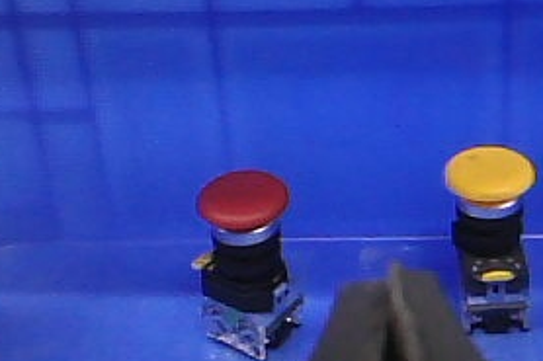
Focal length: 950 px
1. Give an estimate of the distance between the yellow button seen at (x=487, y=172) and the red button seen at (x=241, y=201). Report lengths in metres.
About 0.102 m
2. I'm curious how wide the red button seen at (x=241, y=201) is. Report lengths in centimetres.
About 3.7 cm
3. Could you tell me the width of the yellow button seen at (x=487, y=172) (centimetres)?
About 3.7 cm
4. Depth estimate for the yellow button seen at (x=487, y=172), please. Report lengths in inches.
About 15.6 in
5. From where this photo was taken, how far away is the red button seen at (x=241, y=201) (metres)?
About 0.389 m
